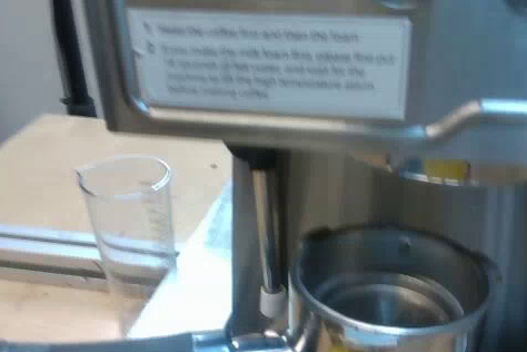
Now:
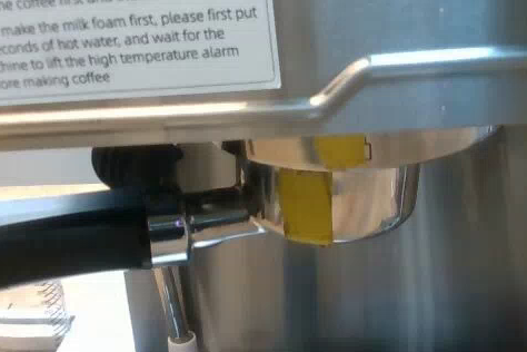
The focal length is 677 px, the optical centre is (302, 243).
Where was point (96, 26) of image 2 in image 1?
[265, 56]
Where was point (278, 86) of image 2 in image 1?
[401, 116]
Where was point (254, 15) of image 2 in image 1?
[391, 61]
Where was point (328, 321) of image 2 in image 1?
hidden
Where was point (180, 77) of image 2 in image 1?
[324, 101]
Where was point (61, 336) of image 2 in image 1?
[166, 269]
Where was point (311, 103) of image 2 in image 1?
[426, 131]
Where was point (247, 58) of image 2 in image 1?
[380, 93]
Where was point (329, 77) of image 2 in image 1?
[444, 113]
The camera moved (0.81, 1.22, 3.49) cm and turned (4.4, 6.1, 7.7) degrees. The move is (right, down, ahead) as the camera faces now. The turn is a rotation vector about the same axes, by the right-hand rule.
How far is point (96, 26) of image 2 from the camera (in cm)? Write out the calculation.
In image 1: (265, 56)
Lens distortion: small
Corrected for the turn = (265, 56) rotated by (-4.4, -6.1, -7.7) degrees = (172, 120)
Disparity in y = 120 - 26 = 94 px
Pixels from centre = 120 - 243 = -123 px
Depth = (focal length · move down - pixels from centre · move ahead) / disparity = (677 · 1.22 - (-123) · 3.49) / 94 = (825.94 - (-429.27)) / 94 = 1255.21 / 94 = 13.4 cm
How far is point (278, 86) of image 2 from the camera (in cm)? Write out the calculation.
In image 1: (401, 116)
Lens distortion: small
Corrected for the turn = (401, 116) rotated by (-4.4, -6.1, -7.7) degrees = (314, 163)
Disparity in y = 163 - 86 = 77 px
Pixels from centre = 163 - 243 = -80 px
Depth = (focal length · move down - pixels from centre · move ahead) / disparity = (677 · 1.22 - (-80) · 3.49) / 77 = (825.94 - (-279.2)) / 77 = 1105.14 / 77 = 14.4 cm
